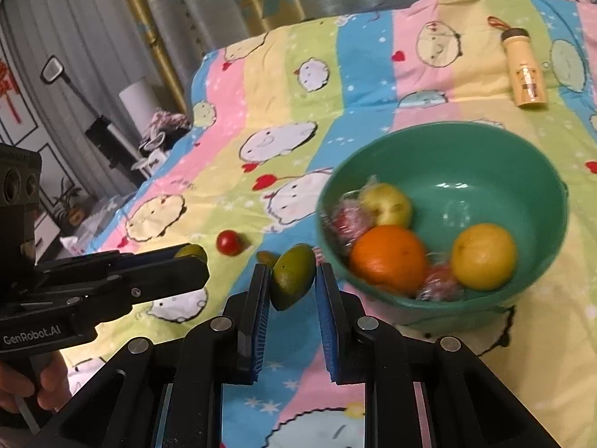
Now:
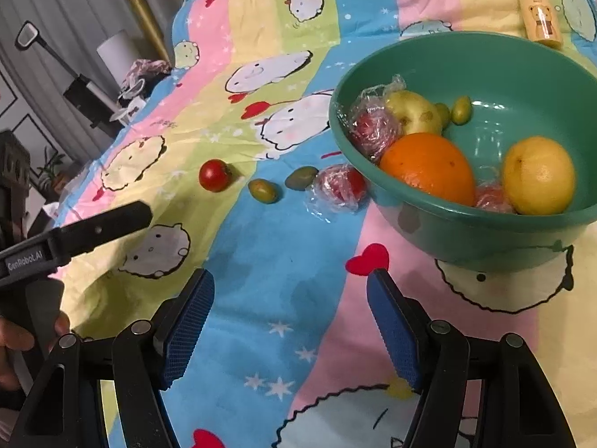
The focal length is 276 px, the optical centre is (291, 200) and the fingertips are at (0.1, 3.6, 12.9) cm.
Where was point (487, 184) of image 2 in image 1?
[439, 263]
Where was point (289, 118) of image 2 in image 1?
[292, 194]
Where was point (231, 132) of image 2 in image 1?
[243, 202]
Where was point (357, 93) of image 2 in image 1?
[338, 197]
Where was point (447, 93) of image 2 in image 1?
[423, 178]
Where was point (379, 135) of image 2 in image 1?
[353, 228]
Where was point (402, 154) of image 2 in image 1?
[368, 246]
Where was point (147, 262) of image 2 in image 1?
[171, 309]
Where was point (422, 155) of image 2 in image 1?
[383, 247]
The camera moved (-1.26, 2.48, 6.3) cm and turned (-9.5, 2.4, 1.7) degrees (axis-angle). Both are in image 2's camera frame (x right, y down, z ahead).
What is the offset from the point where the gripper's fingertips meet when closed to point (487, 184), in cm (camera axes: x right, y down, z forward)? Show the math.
In image 1: (439, 263)
Lens distortion: too large to triangulate
Estimated depth ~ 14.0 cm
Right of the camera ~ 12.3 cm
Down from the camera ~ -1.0 cm
Offset = (right, down, depth) - fingertips = (12.3, -1.0, 14.0) - (0.1, 3.6, 12.9) = (12.2, -4.6, 1.1) cm
Would closing now pinch that exact spot? no
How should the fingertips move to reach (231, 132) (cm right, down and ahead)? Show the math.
In image 1: (243, 202)
Lens distortion: too large to triangulate
Estimated depth ~ 34.0 cm
Right of the camera ~ -7.7 cm
Down from the camera ~ -8.7 cm
Offset = (right, down, depth) - fingertips = (-7.7, -8.7, 34.0) - (0.1, 3.6, 12.9) = (-7.8, -12.3, 21.1) cm
Would closing now pinch that exact spot? no
